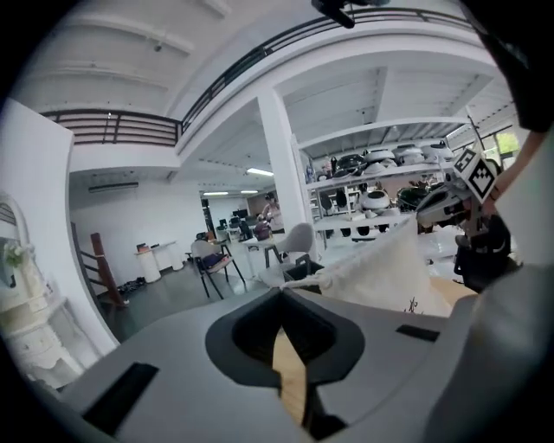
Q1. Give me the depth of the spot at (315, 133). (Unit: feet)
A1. Estimated at 8.5 feet.

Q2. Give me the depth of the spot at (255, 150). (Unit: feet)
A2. Estimated at 10.0 feet.

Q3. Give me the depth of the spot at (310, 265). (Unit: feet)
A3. Estimated at 3.0 feet.

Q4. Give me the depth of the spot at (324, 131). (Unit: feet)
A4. Estimated at 8.2 feet.

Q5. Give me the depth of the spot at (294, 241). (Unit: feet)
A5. Estimated at 4.0 feet.

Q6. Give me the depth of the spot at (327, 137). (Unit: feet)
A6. Estimated at 3.5 feet.

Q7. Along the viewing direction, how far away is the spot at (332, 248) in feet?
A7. About 5.7 feet from the camera.

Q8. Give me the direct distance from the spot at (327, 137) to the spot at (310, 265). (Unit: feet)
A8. Around 3.8 feet, point to point.

